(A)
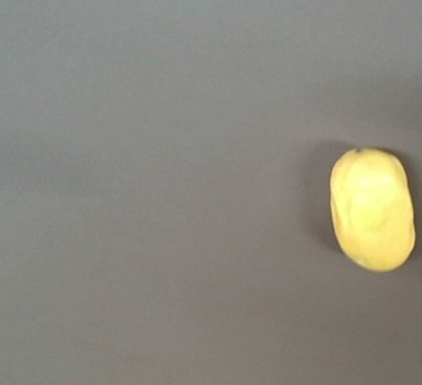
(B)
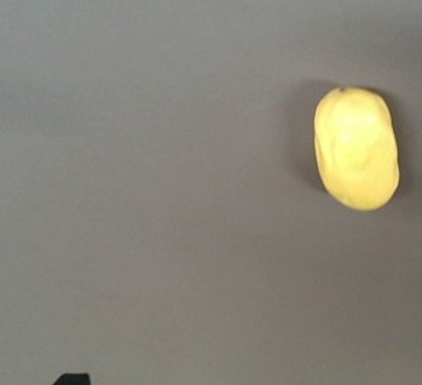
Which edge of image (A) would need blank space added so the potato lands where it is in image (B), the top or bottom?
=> bottom
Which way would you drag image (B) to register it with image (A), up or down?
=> down
